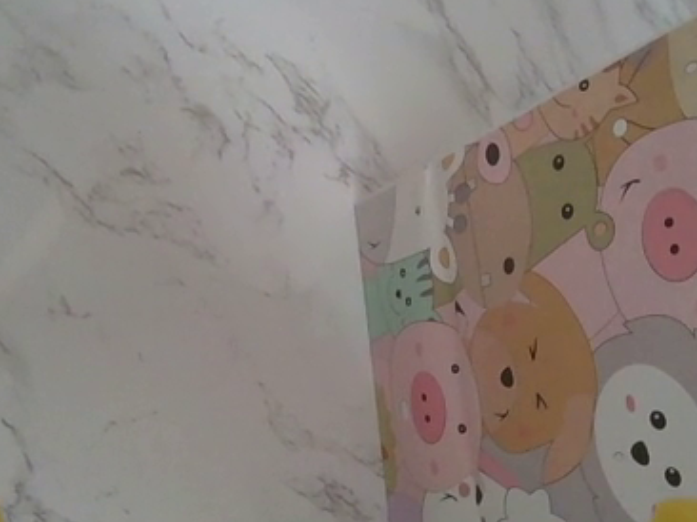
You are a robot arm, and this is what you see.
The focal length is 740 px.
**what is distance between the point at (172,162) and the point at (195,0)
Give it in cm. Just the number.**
7.9

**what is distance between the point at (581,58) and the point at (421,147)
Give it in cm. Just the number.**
17.5

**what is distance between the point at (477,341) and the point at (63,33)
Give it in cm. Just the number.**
19.9

